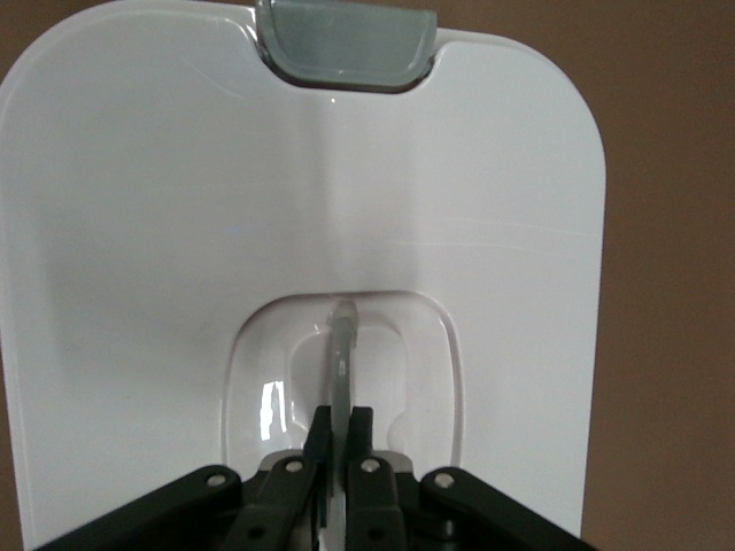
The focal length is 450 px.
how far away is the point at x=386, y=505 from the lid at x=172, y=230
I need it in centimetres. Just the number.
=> 11.7
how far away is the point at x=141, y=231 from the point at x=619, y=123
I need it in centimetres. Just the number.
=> 34.7
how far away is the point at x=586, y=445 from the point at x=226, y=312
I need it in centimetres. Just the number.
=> 16.9
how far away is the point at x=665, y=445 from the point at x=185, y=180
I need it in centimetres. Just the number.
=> 43.8
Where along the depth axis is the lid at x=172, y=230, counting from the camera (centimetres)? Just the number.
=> 15.8
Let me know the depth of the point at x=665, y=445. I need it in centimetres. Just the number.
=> 38.8
